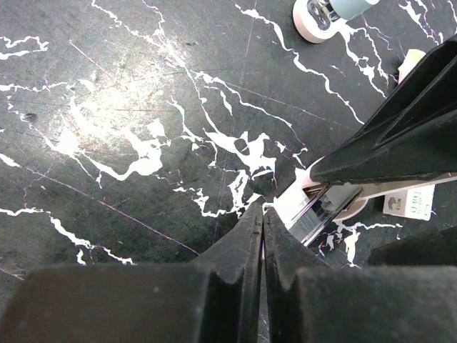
In this image, the small white staple box at (x=410, y=202) sits on the gripper's right.
The left/right gap between the gripper fingers and the white roll at (x=317, y=16) measures one inch right.
The forward offset of the small white staple box at (x=410, y=202) from the gripper's fingertips along the approach axis is one inch.
